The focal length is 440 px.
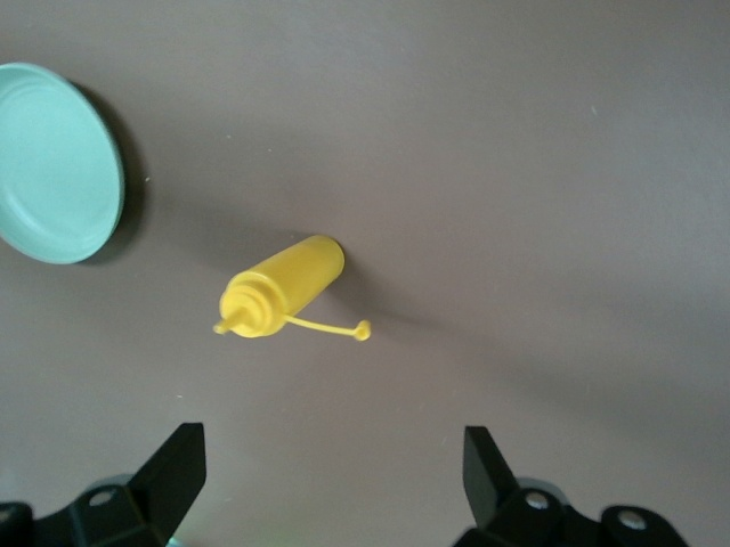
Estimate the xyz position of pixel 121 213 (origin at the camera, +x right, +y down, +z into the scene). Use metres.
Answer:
(-0.266, -0.067, 0.473)

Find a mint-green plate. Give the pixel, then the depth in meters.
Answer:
(51, 165), 0.467 meters

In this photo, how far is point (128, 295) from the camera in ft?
1.650

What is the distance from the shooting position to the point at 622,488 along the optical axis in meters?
0.425

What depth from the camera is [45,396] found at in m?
0.586

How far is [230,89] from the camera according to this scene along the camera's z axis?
1.331 ft

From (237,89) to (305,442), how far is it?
14.90 inches

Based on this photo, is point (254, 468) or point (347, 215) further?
point (254, 468)

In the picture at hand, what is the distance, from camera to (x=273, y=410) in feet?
1.641

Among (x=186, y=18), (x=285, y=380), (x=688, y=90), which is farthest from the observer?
(x=285, y=380)

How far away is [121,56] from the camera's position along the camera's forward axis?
422mm

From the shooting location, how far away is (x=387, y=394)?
458mm

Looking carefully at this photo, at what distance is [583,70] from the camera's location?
336 mm

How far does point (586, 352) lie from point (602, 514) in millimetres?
331

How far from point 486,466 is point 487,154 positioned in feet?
0.986

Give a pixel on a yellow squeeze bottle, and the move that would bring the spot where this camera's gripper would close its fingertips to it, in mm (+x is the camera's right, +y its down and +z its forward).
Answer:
[280, 290], offset (-49, -50, 139)

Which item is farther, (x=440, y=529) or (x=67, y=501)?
(x=67, y=501)

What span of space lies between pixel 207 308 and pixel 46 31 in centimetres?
31.6

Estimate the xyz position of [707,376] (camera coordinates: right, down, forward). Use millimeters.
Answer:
(293, 88, 377)
